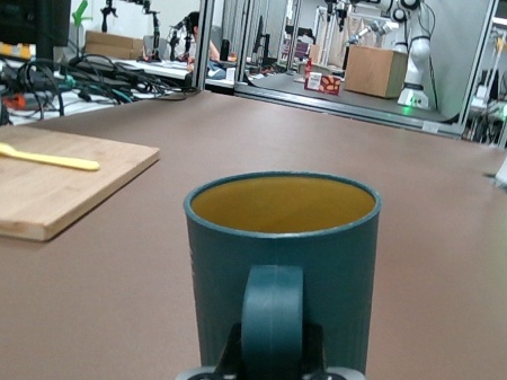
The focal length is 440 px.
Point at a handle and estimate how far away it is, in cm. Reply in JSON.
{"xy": [273, 292], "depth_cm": 13.6}
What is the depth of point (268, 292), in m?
0.136
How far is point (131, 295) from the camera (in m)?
0.334
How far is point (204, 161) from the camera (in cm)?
74.1
